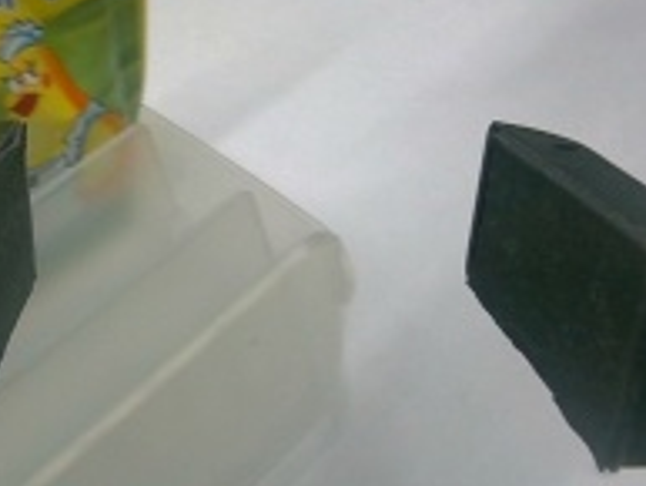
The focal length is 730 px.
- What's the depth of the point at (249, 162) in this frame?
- ~29.4 centimetres
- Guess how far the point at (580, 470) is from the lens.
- ~20.7 centimetres
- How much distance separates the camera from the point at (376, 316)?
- ~24.2 centimetres
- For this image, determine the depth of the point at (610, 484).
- ~20.4 centimetres
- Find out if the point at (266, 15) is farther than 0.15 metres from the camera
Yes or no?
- Yes
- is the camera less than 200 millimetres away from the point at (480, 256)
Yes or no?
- Yes
